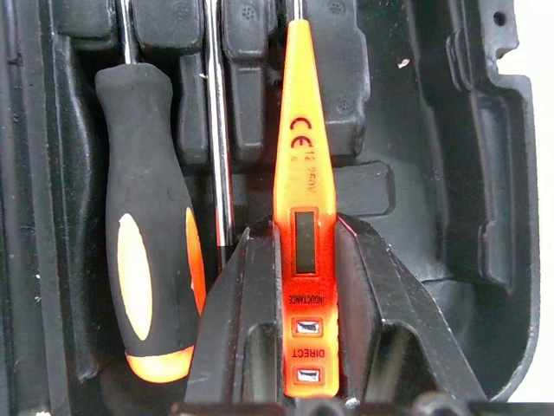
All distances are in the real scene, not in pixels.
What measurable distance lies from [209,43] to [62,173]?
0.174 ft

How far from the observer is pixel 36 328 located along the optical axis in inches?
3.11

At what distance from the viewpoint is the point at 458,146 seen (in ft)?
0.379

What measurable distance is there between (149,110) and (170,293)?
0.048m

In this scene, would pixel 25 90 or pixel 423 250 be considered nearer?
pixel 25 90

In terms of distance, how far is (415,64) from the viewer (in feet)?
0.402

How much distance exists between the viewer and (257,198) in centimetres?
10.9

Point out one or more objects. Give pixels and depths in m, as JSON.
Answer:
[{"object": "slim orange tester screwdriver", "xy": [299, 156], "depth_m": 0.090}, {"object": "black-and-orange-handled screwdriver", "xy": [146, 250], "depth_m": 0.086}]

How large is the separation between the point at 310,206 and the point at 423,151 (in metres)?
0.059

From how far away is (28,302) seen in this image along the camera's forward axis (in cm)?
7.9

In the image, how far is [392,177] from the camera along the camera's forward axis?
0.120 meters

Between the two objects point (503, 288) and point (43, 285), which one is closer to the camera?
point (43, 285)

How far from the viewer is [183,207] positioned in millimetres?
91

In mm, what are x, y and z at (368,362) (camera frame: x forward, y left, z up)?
(62, -17, -28)

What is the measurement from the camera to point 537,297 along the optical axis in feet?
0.347

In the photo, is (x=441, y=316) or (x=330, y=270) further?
(x=330, y=270)

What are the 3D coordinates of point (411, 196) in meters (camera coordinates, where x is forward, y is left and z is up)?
(0.121, -0.048, 0.005)

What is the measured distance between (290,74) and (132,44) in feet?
0.145
